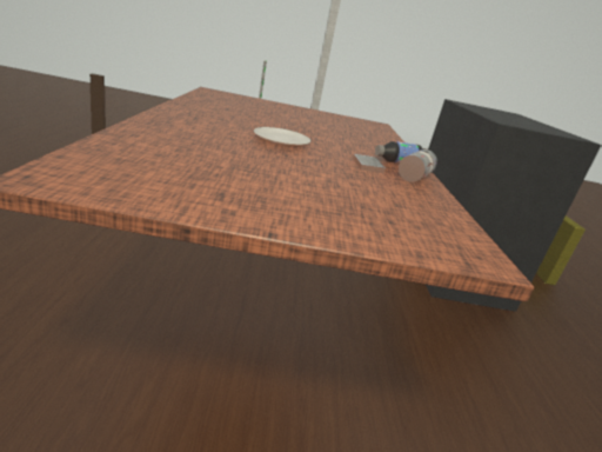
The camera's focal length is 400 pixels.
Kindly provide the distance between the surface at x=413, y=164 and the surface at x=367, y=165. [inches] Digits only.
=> 4.4
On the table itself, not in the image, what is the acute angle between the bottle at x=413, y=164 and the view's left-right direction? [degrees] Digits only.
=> 57
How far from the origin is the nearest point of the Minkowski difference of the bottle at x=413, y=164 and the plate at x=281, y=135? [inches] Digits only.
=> 10.4
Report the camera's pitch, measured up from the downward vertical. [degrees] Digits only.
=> 65
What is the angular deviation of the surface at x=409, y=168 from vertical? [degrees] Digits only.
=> 0
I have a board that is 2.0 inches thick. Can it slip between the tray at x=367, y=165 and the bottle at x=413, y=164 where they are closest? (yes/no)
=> No.
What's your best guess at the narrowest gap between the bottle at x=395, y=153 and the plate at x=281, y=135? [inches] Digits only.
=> 7.3
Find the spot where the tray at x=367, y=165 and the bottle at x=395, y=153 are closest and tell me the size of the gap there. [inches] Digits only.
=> 0.7
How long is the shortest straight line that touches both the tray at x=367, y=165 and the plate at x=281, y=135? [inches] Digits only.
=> 5.2
